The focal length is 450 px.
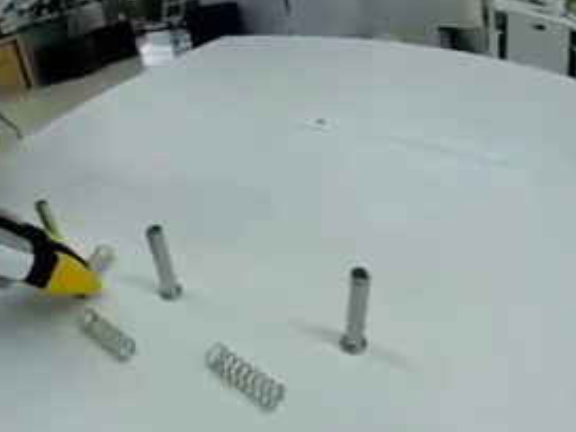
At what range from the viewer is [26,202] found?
1.528 ft

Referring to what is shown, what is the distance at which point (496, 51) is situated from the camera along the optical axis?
250.6 cm

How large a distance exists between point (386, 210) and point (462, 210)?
75 mm

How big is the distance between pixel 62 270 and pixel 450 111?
56.3 cm

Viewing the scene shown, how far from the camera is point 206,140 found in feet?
1.838

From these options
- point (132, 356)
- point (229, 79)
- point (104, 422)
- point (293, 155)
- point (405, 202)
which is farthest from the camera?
point (229, 79)

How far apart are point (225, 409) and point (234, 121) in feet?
1.470

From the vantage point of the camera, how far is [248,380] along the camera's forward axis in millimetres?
248

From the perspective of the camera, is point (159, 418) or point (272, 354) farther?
point (272, 354)

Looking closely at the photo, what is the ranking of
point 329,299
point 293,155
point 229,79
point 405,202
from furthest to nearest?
point 229,79
point 293,155
point 405,202
point 329,299

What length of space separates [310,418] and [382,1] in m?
1.301

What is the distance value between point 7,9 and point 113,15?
4.461 feet

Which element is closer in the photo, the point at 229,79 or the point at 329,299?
the point at 329,299

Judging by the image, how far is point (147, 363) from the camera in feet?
0.861

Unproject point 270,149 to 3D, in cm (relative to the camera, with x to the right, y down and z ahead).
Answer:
(-1.9, -7.8, 52.3)

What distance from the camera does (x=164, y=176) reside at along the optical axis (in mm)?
483

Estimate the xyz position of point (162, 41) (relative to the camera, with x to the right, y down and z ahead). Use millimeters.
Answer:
(-1398, -2182, 5058)

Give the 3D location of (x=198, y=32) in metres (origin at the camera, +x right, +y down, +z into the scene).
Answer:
(-0.864, -2.033, 4.582)

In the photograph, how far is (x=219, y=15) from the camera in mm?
4491

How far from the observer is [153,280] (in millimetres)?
333

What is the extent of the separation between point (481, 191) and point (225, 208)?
10.20 inches

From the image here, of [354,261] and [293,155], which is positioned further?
[293,155]

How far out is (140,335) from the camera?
0.930 ft
